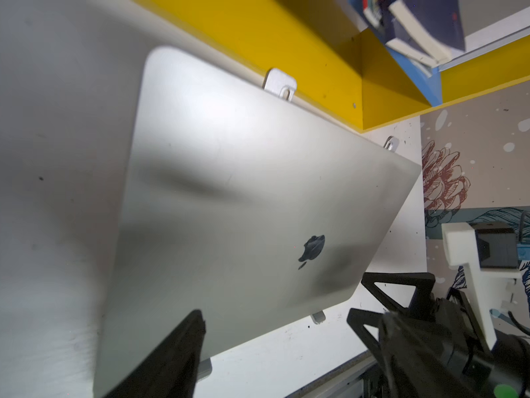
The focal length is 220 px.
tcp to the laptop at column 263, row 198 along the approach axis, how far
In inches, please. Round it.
3 inches.
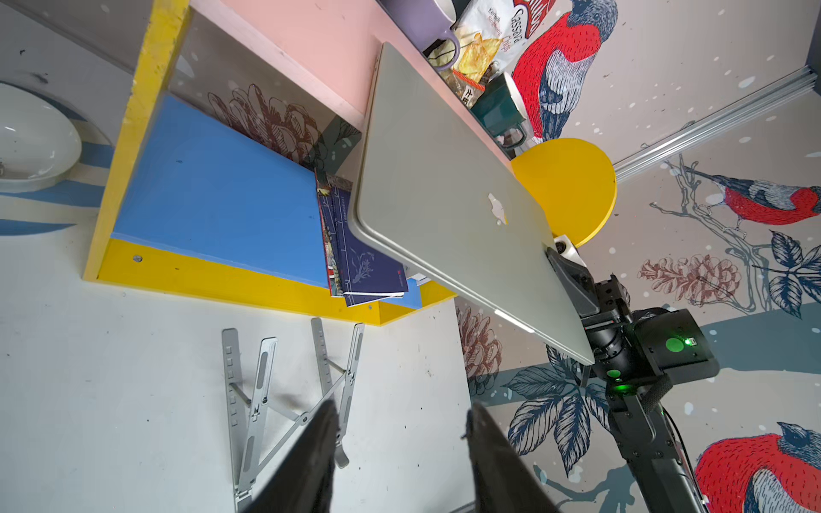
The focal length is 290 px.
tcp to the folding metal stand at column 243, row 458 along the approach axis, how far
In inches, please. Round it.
6 inches.
